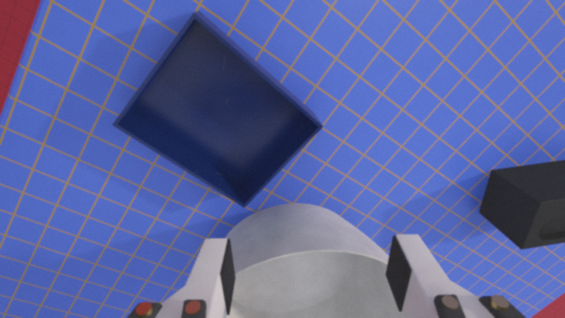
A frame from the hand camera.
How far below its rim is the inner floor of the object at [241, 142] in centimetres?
2.2 cm

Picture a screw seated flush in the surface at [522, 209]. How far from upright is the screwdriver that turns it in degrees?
90 deg

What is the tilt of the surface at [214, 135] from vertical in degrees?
90 deg

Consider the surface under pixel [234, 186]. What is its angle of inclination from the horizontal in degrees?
90 deg

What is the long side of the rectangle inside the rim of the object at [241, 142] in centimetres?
8.2 cm

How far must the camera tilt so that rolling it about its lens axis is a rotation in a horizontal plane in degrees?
29 deg

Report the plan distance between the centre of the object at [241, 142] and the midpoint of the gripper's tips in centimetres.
5.1 cm

